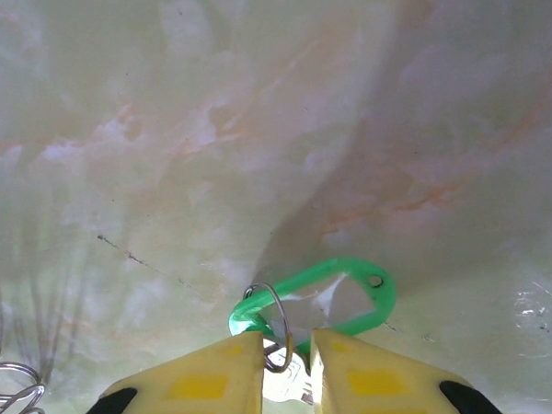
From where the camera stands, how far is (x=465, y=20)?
7.1 centimetres

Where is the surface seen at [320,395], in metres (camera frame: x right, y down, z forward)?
(0.009, 0.040, 0.076)

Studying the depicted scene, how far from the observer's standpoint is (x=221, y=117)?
93mm

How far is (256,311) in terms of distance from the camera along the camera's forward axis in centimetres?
10.1

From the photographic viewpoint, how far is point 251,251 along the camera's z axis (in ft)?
0.326

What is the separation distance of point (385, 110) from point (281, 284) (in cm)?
5.2

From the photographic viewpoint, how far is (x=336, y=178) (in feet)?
0.285

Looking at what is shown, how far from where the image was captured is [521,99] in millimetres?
71

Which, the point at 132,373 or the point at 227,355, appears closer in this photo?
the point at 227,355

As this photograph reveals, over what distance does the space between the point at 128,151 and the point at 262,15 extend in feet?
0.178

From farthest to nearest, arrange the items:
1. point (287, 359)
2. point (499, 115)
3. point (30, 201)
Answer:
point (30, 201) > point (287, 359) > point (499, 115)

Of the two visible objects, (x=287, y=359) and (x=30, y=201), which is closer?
(x=287, y=359)

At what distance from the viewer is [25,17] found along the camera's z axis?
0.107 m

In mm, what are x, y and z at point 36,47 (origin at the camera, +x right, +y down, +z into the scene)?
(-73, -48, 108)

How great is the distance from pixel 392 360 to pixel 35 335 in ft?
0.455

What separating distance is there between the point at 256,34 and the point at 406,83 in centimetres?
3.7

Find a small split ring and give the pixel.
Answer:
(273, 327)

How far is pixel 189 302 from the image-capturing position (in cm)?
11.1

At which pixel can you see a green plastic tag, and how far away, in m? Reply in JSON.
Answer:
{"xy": [351, 290], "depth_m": 0.091}
